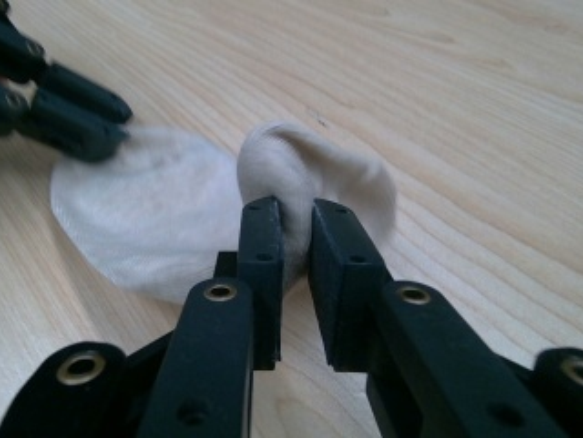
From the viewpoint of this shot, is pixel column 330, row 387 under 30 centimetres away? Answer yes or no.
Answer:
yes
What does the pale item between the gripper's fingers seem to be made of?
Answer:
It seems to be made of soft, knitted fabric.
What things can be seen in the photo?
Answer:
A pale piece of cloth, two black grippers and a light wood-grain surface.
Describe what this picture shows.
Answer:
A black robot gripper is pinching a folded piece of pale fabric on a light surface with a wood grain, while another black gripper touches the fabric at the left.
